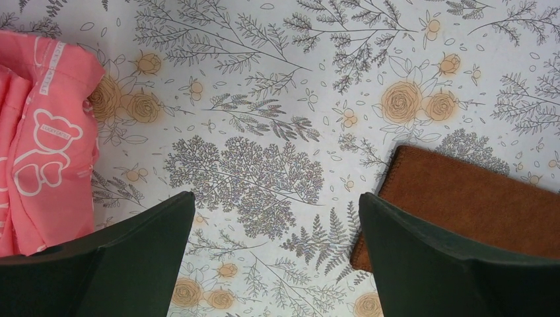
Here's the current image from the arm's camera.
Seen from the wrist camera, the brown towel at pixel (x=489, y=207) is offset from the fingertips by 22 centimetres right.
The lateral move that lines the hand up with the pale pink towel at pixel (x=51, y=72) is 16 centimetres left.
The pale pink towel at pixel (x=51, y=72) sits 19 centimetres from the camera.
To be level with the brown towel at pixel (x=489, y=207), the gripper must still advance 7 centimetres.
